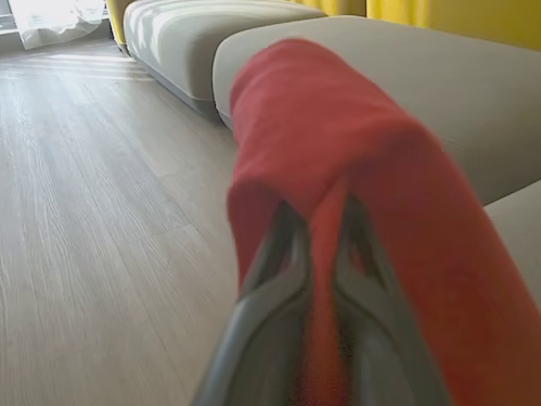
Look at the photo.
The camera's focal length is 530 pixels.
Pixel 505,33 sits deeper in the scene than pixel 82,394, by 35 cm.
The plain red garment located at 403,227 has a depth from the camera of 10 cm.
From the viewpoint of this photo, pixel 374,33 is 142 cm away.
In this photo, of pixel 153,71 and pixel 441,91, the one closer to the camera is pixel 441,91.
